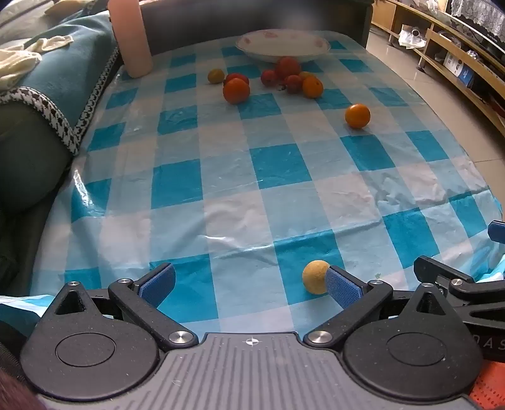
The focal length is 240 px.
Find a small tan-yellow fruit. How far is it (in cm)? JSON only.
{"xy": [315, 277], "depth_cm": 17.0}
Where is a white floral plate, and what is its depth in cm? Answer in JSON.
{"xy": [284, 47], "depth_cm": 39.7}
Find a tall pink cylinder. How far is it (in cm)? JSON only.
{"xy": [131, 38], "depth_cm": 30.3}
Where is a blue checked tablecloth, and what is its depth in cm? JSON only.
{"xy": [252, 177], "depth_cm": 24.2}
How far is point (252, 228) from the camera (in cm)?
21.3
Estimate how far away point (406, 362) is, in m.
0.04
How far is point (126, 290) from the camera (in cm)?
8.4
